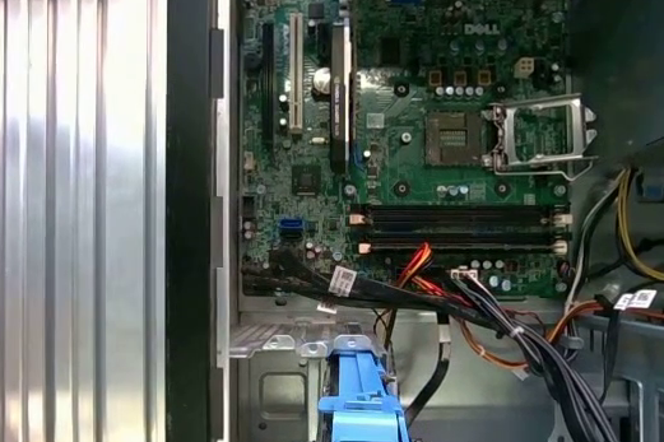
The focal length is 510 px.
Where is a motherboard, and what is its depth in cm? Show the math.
Pixel: (374, 94)
Edges: (241, 132), (570, 141)
Apparent size = √((570 − 241)² + (141 − 132)²) = 329 px
True size ≈ 24.2 cm
Distance = focal length × true size / apparent size = 510 × 24.2 / 329 = 37.5 cm
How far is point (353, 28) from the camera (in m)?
0.310
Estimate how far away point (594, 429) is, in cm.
27.8
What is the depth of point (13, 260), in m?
0.392
